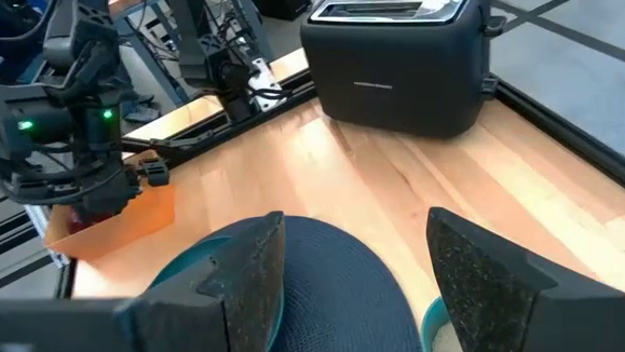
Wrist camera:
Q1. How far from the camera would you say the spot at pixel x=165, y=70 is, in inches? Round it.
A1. 75

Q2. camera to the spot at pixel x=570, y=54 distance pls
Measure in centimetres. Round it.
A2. 171

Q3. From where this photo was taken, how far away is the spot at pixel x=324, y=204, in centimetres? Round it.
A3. 50

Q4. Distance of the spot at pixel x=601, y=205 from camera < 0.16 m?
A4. No

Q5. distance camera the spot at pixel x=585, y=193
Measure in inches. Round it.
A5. 15

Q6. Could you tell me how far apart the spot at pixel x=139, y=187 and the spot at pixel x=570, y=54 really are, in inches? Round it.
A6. 81

